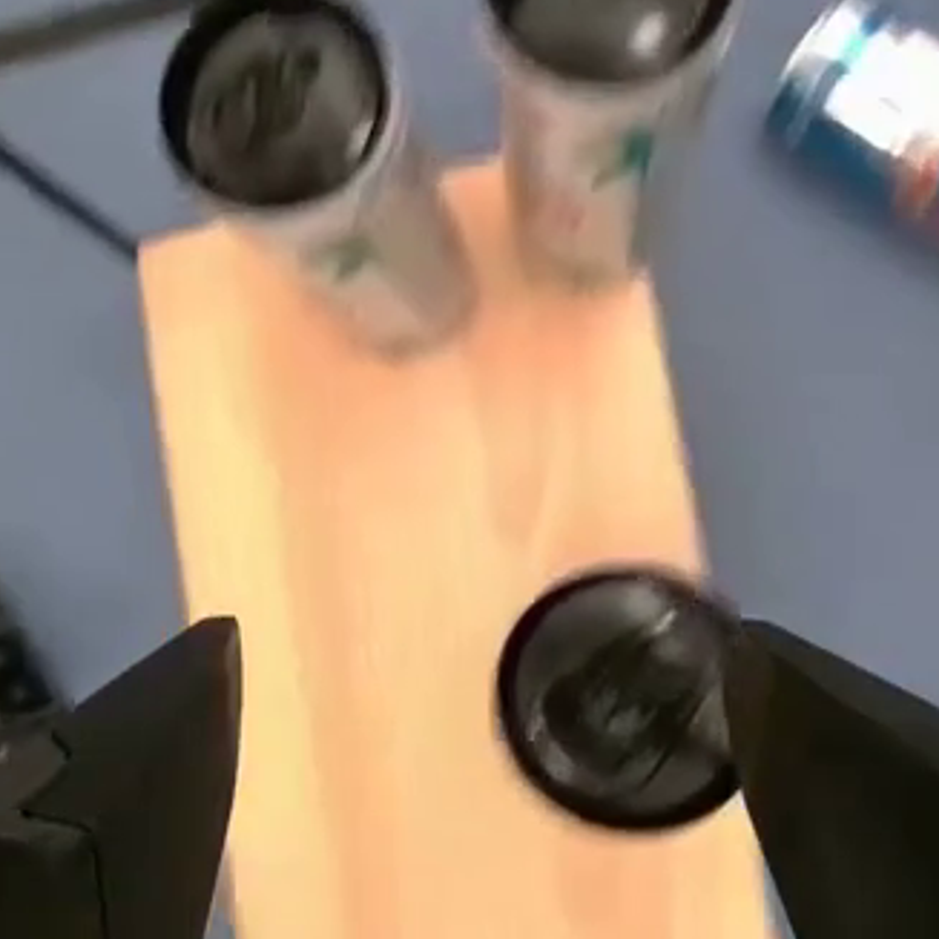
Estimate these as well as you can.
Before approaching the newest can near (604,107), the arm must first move 3.4 cm right and 6.6 cm up.
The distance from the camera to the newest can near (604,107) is 21.2 cm.
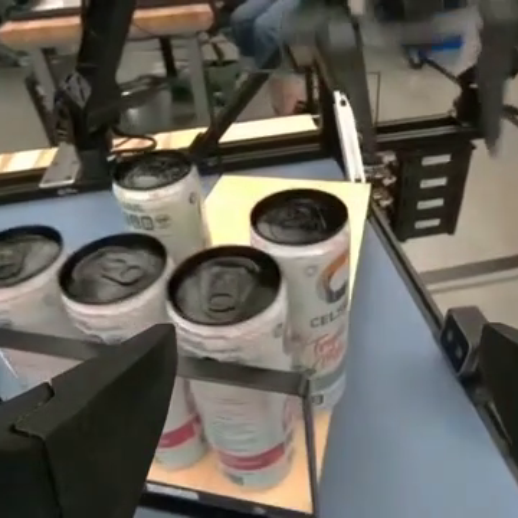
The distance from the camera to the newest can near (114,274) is 22.7 cm.
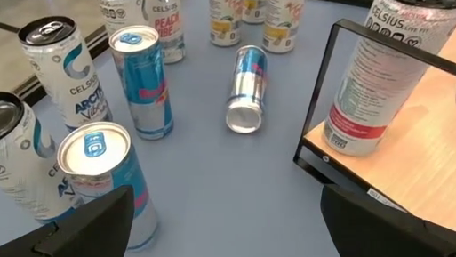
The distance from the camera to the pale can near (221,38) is 49.6 cm.
